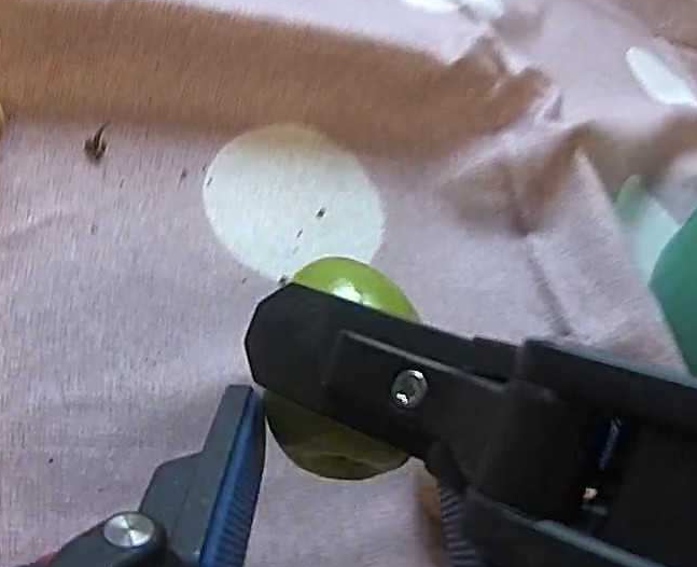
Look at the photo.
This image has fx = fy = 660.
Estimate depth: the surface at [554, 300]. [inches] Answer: 9.3 in
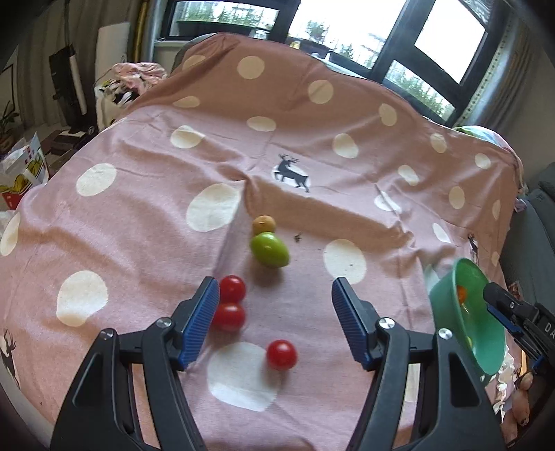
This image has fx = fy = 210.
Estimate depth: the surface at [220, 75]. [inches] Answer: 16.9 in
